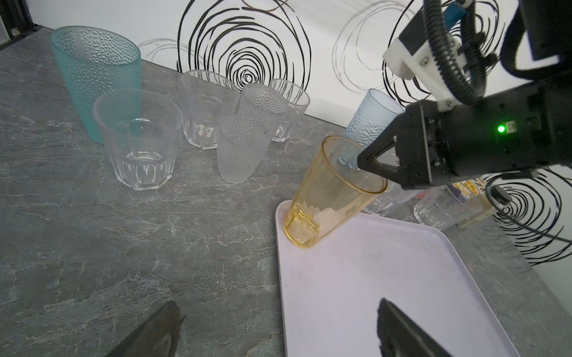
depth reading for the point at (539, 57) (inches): 5.5
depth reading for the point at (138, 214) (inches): 10.3
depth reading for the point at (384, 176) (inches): 9.5
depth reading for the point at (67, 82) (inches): 9.5
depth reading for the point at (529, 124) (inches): 5.8
